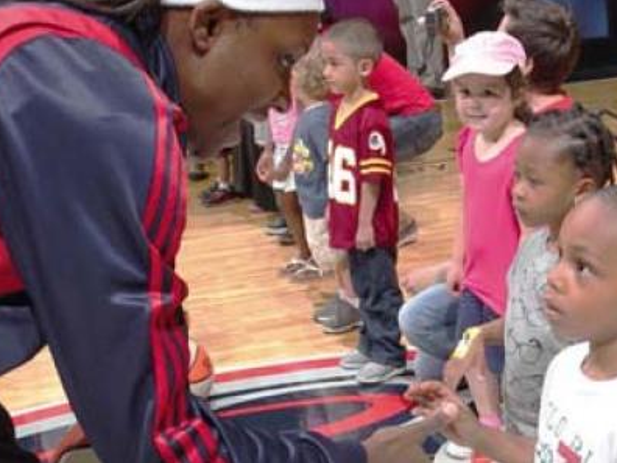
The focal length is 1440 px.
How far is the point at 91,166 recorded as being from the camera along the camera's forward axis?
127 centimetres

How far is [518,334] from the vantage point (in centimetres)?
260

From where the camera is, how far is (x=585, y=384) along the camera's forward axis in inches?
67.2

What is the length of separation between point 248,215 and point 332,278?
117cm

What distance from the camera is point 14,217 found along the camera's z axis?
4.28 ft

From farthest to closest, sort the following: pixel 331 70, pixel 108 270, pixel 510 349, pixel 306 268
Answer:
pixel 306 268
pixel 331 70
pixel 510 349
pixel 108 270

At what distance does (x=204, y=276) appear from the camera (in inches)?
201

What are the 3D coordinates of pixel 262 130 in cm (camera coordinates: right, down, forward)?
(-17, -38, 546)

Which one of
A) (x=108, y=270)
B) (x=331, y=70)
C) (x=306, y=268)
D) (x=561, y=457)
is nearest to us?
(x=108, y=270)

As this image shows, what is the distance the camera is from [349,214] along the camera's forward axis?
389cm

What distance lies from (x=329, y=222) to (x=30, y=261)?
2700 mm

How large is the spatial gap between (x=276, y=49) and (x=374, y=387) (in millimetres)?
2481

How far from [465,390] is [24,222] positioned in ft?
7.83

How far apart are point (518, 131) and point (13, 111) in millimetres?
1905

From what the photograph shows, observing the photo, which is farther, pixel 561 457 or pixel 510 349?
pixel 510 349

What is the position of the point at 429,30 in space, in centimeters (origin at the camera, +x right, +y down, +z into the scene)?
(53, -88, 626)

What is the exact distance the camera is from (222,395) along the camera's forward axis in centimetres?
380

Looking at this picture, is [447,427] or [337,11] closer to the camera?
[447,427]

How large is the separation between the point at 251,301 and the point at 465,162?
1.71m

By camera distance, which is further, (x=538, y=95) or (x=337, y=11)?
(x=337, y=11)

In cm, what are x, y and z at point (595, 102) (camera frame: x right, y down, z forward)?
(165, -74, 823)

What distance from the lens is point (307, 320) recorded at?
4.53 metres

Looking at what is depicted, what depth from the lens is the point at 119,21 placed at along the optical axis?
141 centimetres
